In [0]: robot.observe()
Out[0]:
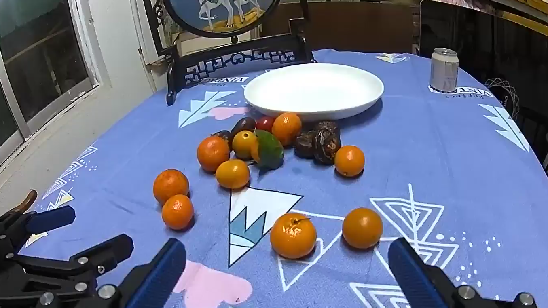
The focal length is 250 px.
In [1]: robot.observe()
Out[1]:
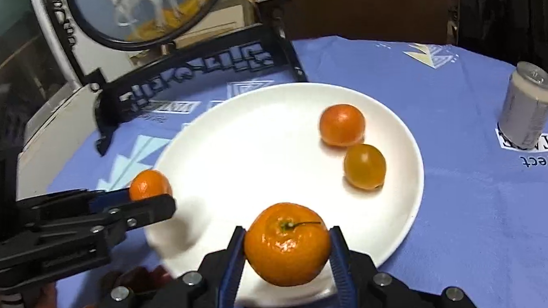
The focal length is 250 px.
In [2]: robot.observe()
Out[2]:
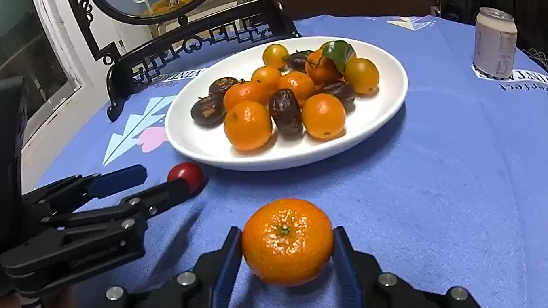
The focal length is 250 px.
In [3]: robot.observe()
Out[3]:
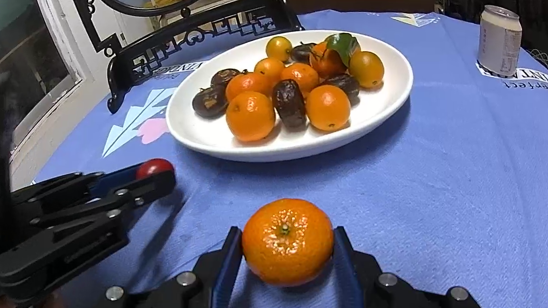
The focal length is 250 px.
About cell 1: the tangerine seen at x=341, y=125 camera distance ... 222 millimetres.
